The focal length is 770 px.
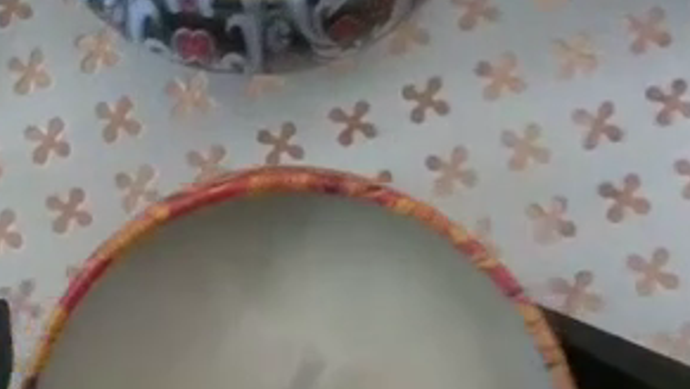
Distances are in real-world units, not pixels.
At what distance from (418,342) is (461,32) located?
0.048 meters

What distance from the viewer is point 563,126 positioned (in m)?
0.121

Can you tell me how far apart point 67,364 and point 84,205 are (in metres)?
0.032

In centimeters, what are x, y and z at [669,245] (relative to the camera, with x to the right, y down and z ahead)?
(4.5, 0.7, 12.1)

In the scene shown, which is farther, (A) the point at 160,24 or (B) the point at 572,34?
(B) the point at 572,34

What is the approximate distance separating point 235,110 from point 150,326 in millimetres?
38

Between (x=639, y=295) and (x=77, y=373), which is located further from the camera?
(x=639, y=295)

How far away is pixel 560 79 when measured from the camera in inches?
4.78

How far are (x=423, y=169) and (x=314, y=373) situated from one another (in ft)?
0.119

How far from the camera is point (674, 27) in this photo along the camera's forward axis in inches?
4.88

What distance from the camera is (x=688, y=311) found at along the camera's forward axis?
0.395ft

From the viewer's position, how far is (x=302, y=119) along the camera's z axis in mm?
116

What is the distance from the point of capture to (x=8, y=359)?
0.322 ft

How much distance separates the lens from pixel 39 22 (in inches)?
4.42

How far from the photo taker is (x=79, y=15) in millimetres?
113

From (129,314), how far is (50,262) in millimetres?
28

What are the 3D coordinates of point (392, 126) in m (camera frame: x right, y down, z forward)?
(0.006, -0.010, 0.118)

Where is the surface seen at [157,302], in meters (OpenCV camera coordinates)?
(-0.023, 0.013, 0.092)

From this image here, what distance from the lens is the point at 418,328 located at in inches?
3.88

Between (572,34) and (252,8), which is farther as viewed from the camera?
(572,34)

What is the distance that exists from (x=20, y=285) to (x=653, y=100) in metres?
0.098
